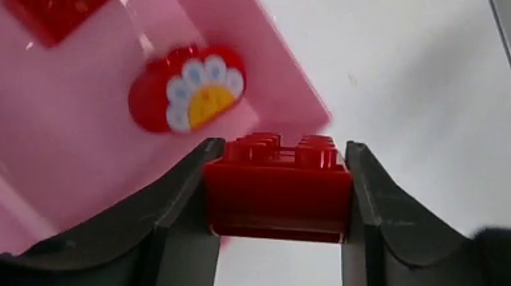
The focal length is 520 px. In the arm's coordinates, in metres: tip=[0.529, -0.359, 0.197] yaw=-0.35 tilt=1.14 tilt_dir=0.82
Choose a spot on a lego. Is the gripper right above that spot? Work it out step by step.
Lego: pixel (270, 190)
Spot straight below the gripper: (78, 150)
Error right in the image ~ -0.019 m (measured parallel to the ground, though from here the point appears right of the landing spot)
Error up in the image ~ -0.008 m
Image right, in the arm's axes = (cos(yaw), sin(yaw)) = (cos(-0.35), sin(-0.35)) = (0.939, -0.343)
Image up, in the arm's axes = (-sin(yaw), cos(yaw)) = (0.343, 0.939)
Move = error right * image right + error up * image up = -0.019 * (0.939, -0.343) + (-0.008) * (0.343, 0.939) = (-0.021, -0.001) m
New position = tip + move = (0.529, -0.359) + (-0.021, -0.001) = (0.508, -0.360) m
Distance to move = sqrt((-0.021)**2 + (-0.001)**2) = 0.021 m
Lined up (within 0.02 m)? 0.021 >= 0.02, so no
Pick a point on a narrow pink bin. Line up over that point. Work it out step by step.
Narrow pink bin: pixel (7, 139)
Spot straight below the gripper: (78, 150)
Error right in the image ~ -0.035 m
Error up in the image ~ 0.004 m
Image right, in the arm's axes = (cos(yaw), sin(yaw)) = (cos(-0.35), sin(-0.35)) = (0.939, -0.343)
Image up, in the arm's axes = (-sin(yaw), cos(yaw)) = (0.343, 0.939)
Move = error right * image right + error up * image up = -0.035 * (0.939, -0.343) + 0.004 * (0.343, 0.939) = (-0.031, 0.016) m
New position = tip + move = (0.529, -0.359) + (-0.031, 0.016) = (0.498, -0.343) m
Distance to move = sqrt((-0.031)**2 + 0.016**2) = 0.035 m
Lined up to begin with (within 0.02 m)? 0.035 >= 0.02, so no
